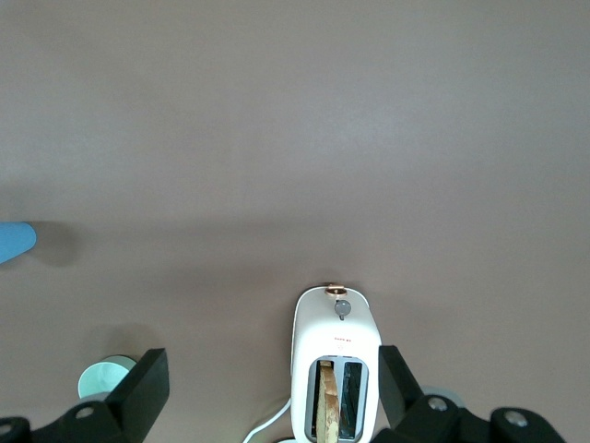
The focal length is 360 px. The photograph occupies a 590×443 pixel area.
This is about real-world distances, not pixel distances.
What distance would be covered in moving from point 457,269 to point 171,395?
1.988 feet

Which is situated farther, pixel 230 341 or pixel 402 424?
pixel 230 341

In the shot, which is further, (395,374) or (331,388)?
(331,388)

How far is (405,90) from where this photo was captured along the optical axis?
595 millimetres

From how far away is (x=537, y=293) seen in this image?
0.645 m

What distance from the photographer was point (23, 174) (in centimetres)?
64.1

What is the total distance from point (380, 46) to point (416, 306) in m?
0.459

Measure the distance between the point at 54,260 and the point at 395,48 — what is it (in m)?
0.722

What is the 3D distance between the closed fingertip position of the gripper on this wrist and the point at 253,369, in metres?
0.579

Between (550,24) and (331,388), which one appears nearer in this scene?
(331,388)

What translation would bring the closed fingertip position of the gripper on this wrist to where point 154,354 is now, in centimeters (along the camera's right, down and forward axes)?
(-4.7, -0.7, -2.1)

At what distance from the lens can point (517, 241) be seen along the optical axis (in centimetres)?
63.0

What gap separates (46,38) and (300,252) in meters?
0.568

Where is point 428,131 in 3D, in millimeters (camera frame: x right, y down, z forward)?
(223, -155, 605)

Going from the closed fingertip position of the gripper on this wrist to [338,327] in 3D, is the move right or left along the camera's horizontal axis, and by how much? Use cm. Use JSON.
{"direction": "right", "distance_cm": 7.1}

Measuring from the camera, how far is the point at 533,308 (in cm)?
65.0

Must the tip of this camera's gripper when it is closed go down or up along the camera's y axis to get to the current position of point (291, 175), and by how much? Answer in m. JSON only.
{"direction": "up", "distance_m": 0.142}

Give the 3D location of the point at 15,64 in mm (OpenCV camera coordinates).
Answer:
(-484, -272, 608)

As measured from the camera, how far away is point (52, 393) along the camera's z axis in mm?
717

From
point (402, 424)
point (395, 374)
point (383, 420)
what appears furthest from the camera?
point (383, 420)

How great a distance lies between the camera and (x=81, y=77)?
1.996 feet

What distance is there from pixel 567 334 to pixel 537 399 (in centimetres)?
13.9

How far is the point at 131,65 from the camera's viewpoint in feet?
1.976

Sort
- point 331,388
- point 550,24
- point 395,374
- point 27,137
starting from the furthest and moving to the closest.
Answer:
point 27,137 > point 550,24 > point 331,388 > point 395,374

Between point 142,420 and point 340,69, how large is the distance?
58.4 cm

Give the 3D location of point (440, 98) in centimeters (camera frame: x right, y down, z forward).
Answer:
(23.9, -20.9, 59.4)

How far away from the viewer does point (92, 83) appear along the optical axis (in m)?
0.609
